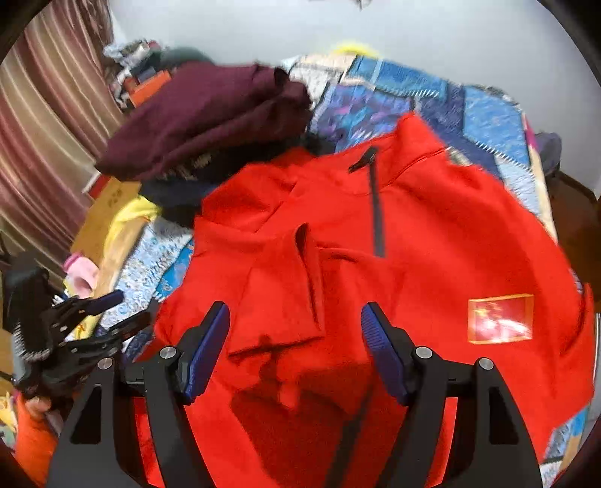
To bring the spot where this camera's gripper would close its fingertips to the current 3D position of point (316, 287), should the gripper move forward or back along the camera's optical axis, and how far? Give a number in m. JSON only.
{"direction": "forward", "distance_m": 0.052}

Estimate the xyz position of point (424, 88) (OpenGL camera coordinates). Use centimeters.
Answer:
(30.0, 36.9, -37.1)

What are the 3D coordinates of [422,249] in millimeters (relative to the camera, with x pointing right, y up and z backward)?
(115, 0, -184)

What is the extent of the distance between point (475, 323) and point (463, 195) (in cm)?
10.8

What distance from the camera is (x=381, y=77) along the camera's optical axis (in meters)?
0.427

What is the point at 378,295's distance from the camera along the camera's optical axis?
187 millimetres

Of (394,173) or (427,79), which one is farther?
(427,79)

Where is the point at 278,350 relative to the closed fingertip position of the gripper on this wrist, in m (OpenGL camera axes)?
(-0.013, -0.045, -0.045)

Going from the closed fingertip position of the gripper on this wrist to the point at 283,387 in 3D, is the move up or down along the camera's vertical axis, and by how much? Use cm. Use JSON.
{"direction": "down", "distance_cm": 6.8}

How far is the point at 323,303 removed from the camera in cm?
17.6

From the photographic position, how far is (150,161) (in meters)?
0.243

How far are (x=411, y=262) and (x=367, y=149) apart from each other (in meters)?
0.159

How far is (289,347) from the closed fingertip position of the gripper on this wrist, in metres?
0.059

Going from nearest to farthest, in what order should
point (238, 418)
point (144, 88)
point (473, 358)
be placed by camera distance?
point (473, 358)
point (238, 418)
point (144, 88)

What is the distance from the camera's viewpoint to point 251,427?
142mm

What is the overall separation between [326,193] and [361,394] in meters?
0.202

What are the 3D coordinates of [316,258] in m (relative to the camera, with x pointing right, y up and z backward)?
(0.019, -0.008, -0.195)

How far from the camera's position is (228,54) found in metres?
1.036

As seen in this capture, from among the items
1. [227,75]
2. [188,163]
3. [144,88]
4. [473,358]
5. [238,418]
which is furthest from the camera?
[144,88]

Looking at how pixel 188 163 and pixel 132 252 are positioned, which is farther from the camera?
pixel 132 252

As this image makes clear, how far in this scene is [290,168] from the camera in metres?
0.267

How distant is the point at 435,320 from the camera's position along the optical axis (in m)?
0.159

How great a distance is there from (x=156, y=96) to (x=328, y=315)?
0.387 meters

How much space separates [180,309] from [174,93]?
0.285m

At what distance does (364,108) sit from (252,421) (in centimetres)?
49.9

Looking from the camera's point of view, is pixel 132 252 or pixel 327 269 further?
pixel 132 252

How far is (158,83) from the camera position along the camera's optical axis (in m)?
0.904
